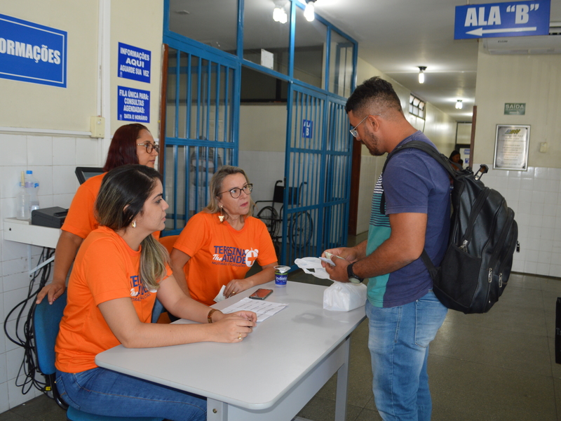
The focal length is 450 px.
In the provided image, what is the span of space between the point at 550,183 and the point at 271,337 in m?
5.64

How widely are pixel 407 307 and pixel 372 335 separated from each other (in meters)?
0.18

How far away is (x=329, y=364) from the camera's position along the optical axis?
6.53ft

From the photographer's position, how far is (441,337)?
3803 mm

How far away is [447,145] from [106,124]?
16501 millimetres

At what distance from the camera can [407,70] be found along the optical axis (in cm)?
885

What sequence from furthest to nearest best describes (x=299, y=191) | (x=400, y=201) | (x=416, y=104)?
(x=416, y=104) → (x=299, y=191) → (x=400, y=201)

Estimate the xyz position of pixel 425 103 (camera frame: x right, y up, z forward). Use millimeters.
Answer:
(4199, 3101, 13180)

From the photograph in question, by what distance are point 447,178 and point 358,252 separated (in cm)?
67

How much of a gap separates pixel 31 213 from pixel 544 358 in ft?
11.9

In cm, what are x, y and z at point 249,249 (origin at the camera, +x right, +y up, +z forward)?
(-17, -21, 247)

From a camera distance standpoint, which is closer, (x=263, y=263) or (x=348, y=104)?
(x=348, y=104)

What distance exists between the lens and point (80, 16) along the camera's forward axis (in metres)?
2.66

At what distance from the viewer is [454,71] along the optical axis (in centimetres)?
884

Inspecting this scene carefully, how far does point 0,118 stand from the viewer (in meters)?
2.30

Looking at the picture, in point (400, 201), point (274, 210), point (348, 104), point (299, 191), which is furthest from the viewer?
point (274, 210)

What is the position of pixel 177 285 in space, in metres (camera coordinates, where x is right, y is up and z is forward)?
(-0.42, -0.31, 1.86)

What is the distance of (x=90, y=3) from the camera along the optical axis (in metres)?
2.71

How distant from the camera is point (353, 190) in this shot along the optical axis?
27.5ft

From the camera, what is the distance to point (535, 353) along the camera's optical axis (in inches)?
139

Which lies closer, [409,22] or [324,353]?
[324,353]

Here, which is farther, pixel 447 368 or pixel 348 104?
pixel 447 368

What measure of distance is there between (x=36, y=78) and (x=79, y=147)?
0.46 metres
